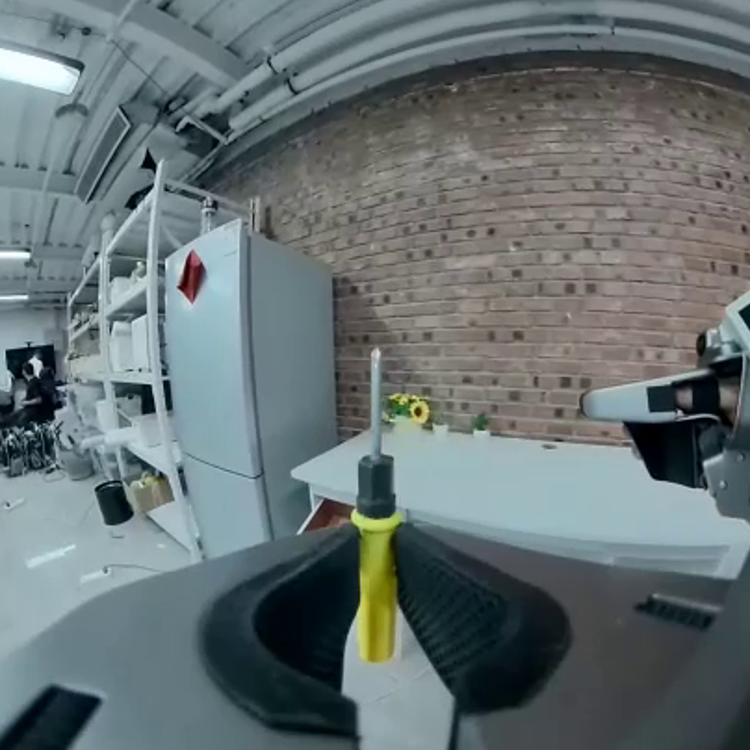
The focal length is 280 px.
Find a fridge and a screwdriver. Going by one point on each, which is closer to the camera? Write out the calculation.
Fridge: pixel (251, 381), depth ≈ 85.8 cm
Screwdriver: pixel (372, 578), depth ≈ 10.5 cm
Depths: 10.5 < 85.8
Answer: screwdriver
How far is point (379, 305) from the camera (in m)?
1.22
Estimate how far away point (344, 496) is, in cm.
75.9
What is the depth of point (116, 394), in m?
1.58
